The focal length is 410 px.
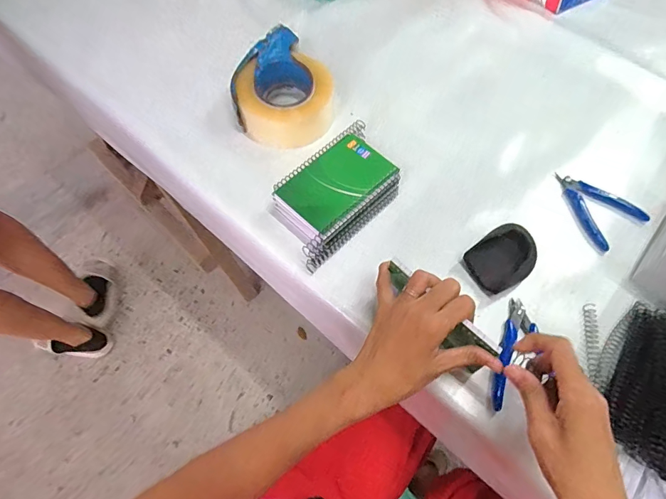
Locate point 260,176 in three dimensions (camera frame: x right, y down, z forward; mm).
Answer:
(-91, -93, 532)

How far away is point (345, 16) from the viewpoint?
672mm

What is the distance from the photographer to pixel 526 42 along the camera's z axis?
62.8 centimetres

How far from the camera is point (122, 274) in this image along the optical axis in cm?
124.7

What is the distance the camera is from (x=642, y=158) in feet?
1.767

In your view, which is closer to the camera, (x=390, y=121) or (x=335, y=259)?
(x=335, y=259)

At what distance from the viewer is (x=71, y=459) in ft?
3.479

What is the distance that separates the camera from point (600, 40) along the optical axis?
2.094 ft

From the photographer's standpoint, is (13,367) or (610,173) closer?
(610,173)

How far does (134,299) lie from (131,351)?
14.9 cm

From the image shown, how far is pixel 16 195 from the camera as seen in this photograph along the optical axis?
4.341ft

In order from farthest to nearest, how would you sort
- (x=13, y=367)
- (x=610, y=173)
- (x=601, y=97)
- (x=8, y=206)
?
(x=8, y=206) → (x=13, y=367) → (x=601, y=97) → (x=610, y=173)

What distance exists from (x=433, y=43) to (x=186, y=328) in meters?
1.000

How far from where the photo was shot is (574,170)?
53.2 centimetres

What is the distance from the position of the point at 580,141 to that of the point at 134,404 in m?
1.193

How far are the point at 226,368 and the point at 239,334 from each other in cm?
10.1

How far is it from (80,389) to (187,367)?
269 mm

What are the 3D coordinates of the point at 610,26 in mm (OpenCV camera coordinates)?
(465, -372, 650)

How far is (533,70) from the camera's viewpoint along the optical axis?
1.989 ft

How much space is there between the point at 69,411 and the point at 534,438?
1189mm

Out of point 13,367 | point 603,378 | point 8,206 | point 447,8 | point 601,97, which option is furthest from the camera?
point 8,206

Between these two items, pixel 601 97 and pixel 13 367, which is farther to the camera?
pixel 13 367

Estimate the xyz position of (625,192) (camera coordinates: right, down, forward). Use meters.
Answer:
(0.387, -0.075, 0.512)
